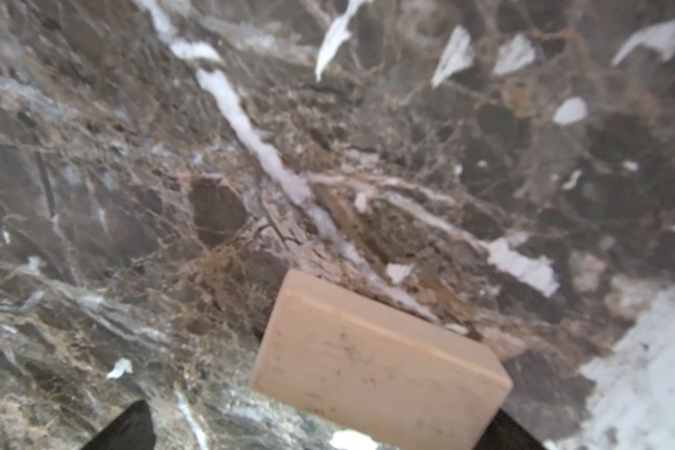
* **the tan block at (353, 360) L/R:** right
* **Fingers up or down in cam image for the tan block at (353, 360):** up
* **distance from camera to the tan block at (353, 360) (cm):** 7.9
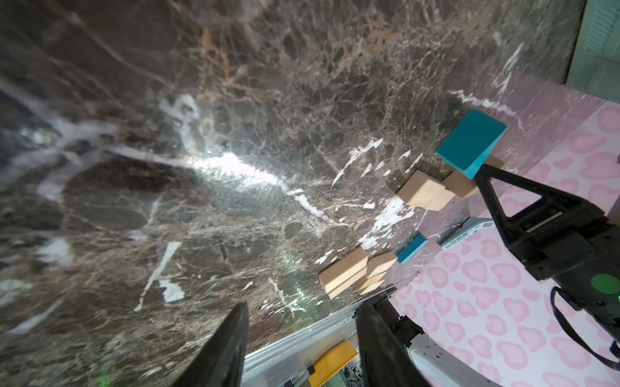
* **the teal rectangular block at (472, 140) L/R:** right
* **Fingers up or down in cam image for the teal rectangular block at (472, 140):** up
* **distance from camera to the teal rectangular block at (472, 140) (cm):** 17.5
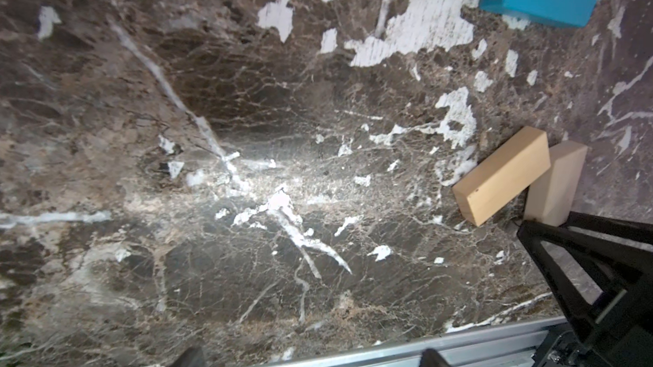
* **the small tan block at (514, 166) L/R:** right
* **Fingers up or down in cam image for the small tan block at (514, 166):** up
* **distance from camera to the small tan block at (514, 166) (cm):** 18.2
